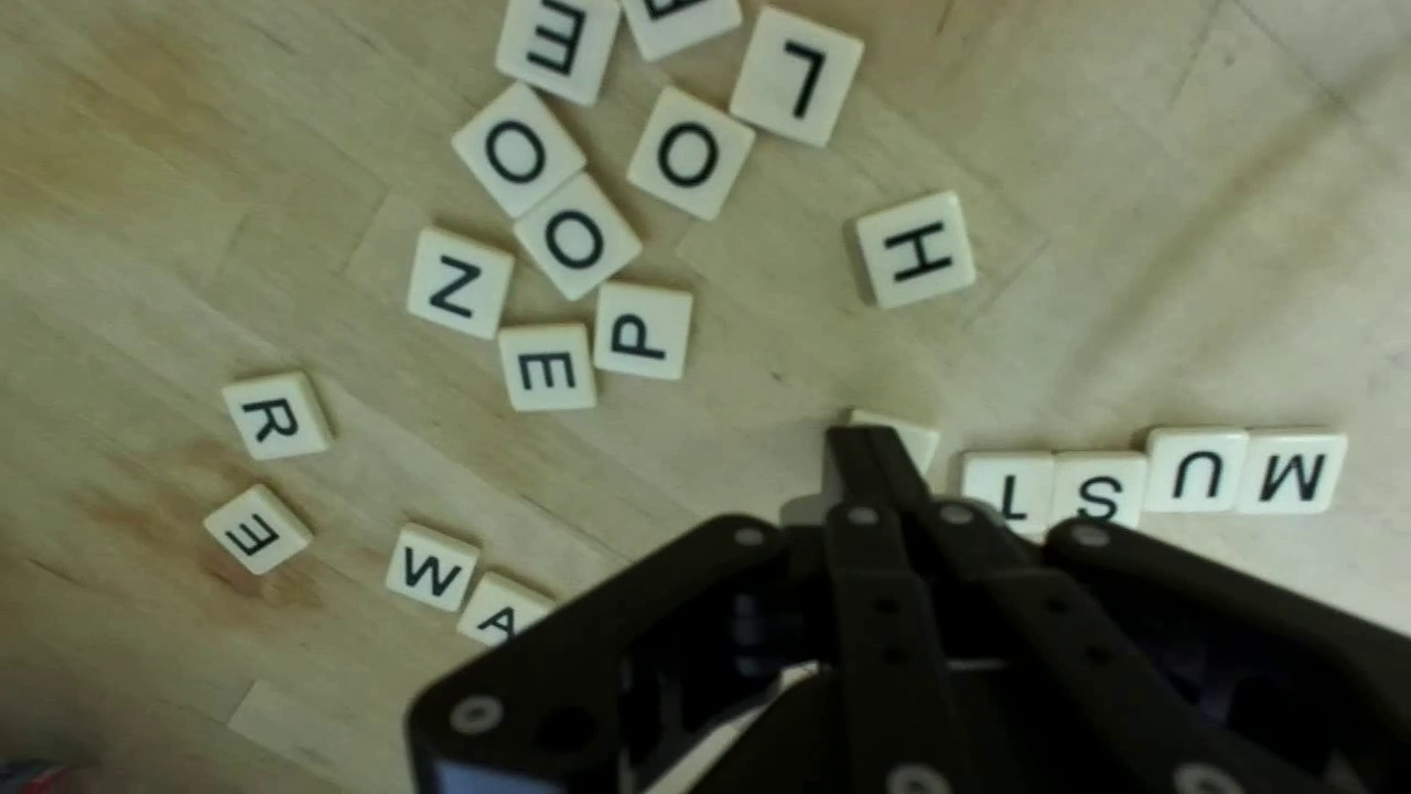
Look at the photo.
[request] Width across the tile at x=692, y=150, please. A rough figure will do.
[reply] Around 2 cm.
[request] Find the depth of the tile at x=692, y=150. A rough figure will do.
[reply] Around 15 cm.
